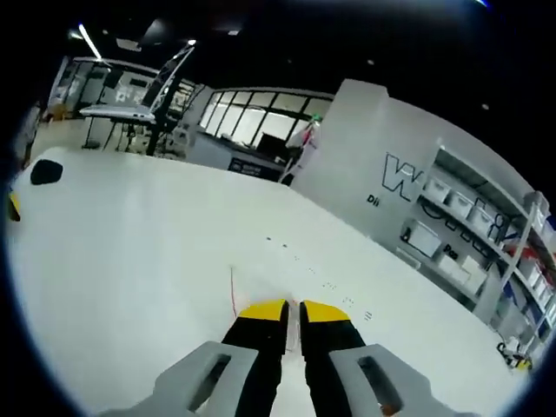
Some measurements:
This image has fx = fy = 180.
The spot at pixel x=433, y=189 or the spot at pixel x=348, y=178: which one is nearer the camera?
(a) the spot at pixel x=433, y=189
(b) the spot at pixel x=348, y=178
(a)
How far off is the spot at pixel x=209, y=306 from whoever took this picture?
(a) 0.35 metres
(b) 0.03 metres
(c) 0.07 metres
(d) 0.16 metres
(d)
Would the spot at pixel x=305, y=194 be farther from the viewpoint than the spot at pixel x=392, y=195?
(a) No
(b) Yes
(b)
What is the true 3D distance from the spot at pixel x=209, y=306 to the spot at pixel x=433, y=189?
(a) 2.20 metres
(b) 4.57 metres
(a)
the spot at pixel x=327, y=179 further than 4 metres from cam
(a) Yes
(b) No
(b)
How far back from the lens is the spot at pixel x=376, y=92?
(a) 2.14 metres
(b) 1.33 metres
(a)
